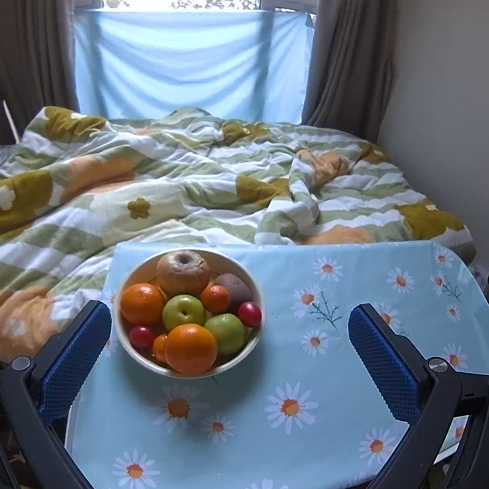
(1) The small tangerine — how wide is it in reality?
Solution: 3.6 centimetres
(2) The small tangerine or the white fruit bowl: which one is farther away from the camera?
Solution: The small tangerine
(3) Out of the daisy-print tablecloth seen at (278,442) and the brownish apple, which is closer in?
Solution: The daisy-print tablecloth
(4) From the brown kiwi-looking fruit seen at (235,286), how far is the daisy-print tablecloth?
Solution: 21.1 centimetres
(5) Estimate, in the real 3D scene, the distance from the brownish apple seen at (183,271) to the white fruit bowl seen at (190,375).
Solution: 12.9 centimetres
